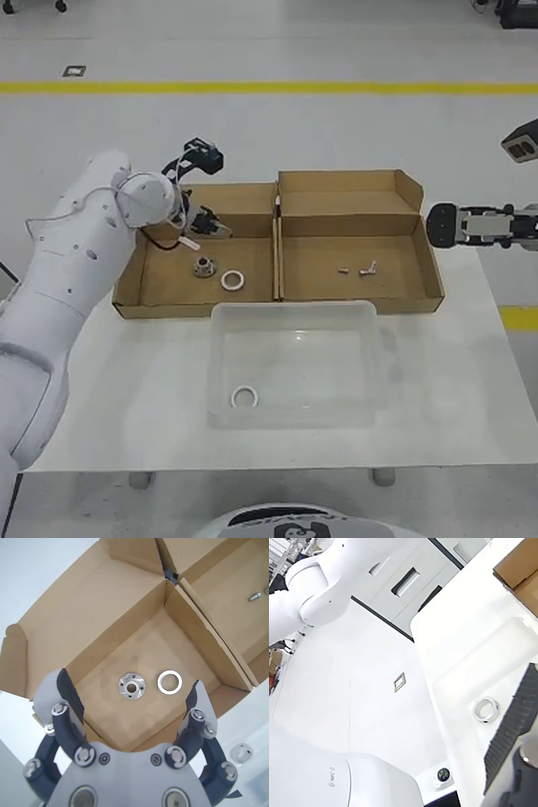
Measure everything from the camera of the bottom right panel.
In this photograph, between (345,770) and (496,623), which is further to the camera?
(496,623)

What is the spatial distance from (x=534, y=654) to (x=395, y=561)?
0.63 meters

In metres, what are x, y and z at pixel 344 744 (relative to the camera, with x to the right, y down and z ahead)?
(-0.600, 0.691, 2.672)

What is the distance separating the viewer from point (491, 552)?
2.614ft

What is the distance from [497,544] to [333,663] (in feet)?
10.80

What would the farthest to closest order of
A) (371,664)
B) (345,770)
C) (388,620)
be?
(371,664) > (388,620) > (345,770)

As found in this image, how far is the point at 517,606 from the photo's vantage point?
2.041 feet

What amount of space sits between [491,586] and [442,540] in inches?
13.85

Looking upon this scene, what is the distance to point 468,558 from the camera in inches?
40.72

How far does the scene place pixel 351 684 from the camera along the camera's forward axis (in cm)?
317.1

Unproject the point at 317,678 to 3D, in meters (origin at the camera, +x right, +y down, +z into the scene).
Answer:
(-1.274, 0.094, 3.946)

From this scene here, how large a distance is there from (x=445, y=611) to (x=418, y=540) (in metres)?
0.28

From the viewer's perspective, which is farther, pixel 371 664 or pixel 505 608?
pixel 371 664

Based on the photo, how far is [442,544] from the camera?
3.227 feet

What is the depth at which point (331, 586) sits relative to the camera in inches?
19.75

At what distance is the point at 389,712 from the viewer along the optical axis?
7.626ft

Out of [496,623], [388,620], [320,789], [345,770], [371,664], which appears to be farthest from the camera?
[371,664]

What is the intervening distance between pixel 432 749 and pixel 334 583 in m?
1.42

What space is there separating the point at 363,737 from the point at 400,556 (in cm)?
182.0

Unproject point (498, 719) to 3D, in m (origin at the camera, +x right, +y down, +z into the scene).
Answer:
(0.164, 0.086, 0.525)

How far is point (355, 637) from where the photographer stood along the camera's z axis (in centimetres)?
370.3

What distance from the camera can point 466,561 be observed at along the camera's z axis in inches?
40.86
